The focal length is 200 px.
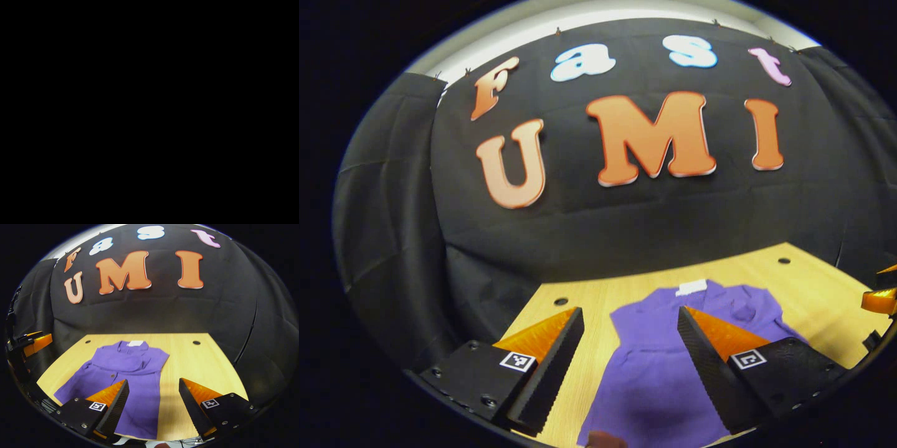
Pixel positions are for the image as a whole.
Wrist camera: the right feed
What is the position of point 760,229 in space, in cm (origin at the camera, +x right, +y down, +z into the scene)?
(66.6, 2.5, 62.5)

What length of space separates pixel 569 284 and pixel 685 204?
608 millimetres

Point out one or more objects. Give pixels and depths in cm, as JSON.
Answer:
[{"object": "garment", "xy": [660, 372], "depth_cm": 27.9}]

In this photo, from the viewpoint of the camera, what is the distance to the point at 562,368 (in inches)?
3.22

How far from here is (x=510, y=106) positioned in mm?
600

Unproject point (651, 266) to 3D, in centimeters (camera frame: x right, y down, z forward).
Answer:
(20.6, 18.8, 74.3)

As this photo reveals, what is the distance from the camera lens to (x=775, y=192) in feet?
1.75

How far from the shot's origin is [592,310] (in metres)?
0.61

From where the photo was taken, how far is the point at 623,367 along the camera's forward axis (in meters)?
0.32

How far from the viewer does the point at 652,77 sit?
469 mm

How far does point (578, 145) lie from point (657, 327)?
649mm

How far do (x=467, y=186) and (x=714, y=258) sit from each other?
110.8 cm

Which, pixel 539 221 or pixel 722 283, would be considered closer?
pixel 722 283

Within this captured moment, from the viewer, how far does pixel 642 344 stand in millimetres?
376

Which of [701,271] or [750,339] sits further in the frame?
[701,271]

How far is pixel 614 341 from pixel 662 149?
0.64m

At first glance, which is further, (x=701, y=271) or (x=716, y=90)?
(x=701, y=271)

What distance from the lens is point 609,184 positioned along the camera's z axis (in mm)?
614
